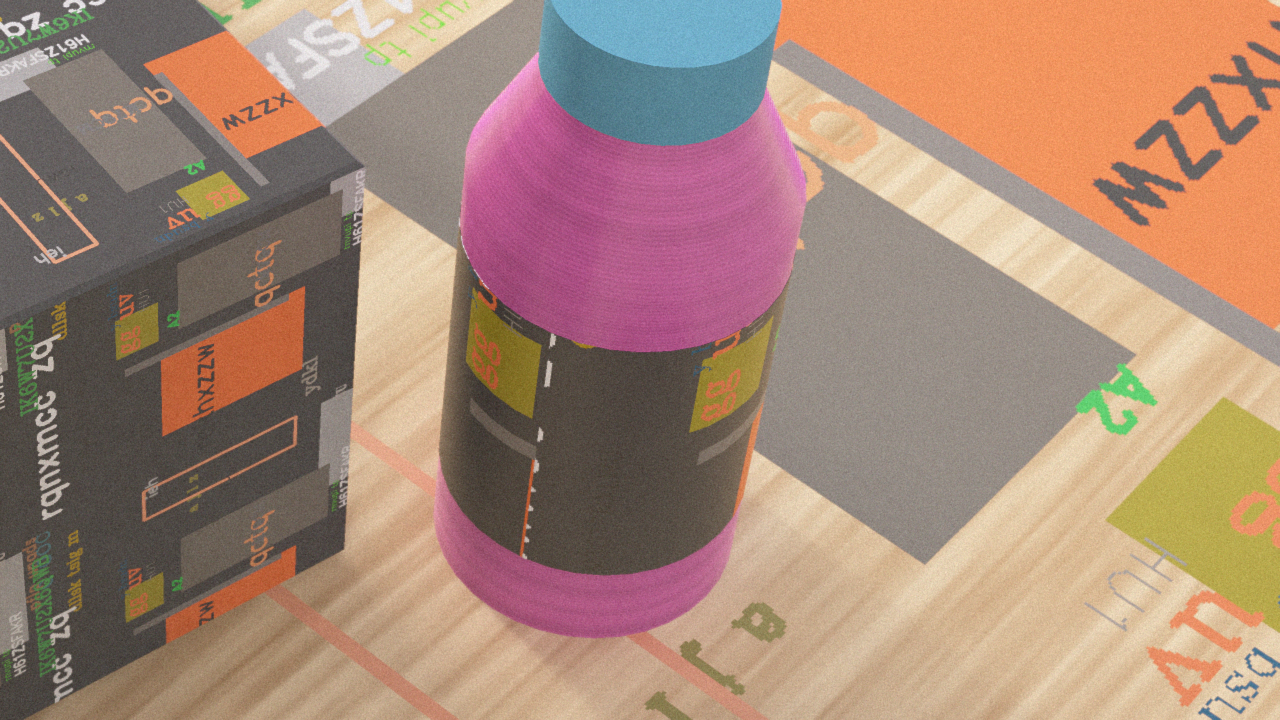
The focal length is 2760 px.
Along the camera's viewing axis, the point at 1273,338 is 46.9 cm out.
The point at 485,172 lies at a distance from the point at 1273,338 of about 16.7 cm.
The depth of the bottle @ 616,313 is 35.9 cm.
In this image, the depth of the point at 36,25 is roughly 36.8 cm.
